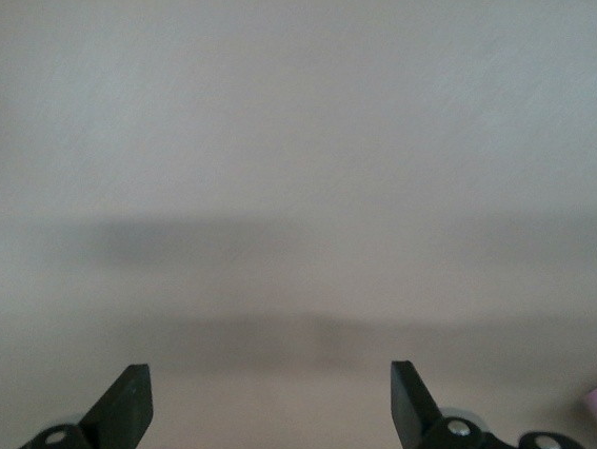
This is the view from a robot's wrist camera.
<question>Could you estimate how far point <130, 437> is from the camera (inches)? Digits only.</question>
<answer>5.1</answer>
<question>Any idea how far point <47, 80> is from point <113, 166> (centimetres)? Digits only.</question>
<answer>6.8</answer>
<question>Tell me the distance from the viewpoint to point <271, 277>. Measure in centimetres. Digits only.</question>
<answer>25.8</answer>
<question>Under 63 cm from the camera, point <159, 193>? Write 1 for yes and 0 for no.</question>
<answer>1</answer>
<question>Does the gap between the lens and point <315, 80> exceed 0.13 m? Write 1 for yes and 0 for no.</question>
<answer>1</answer>
